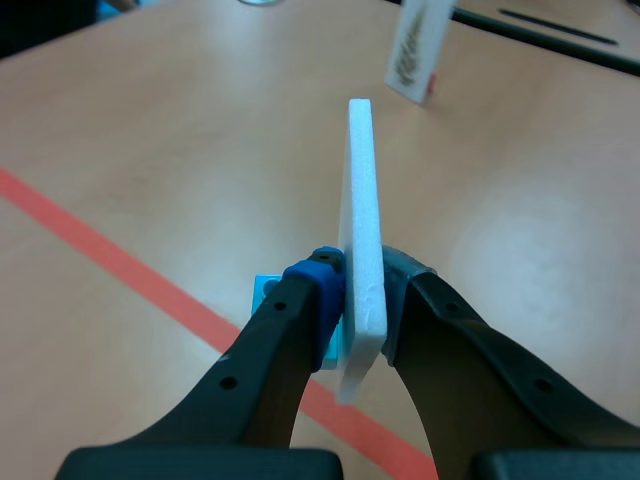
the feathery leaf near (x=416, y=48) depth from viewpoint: 40.1 cm.
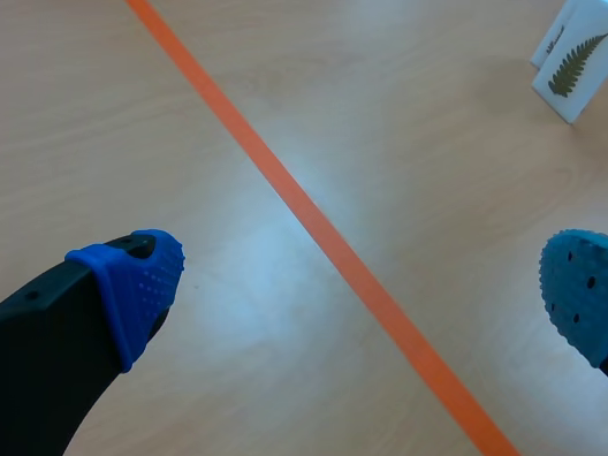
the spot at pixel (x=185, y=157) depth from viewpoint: 36.1 cm.
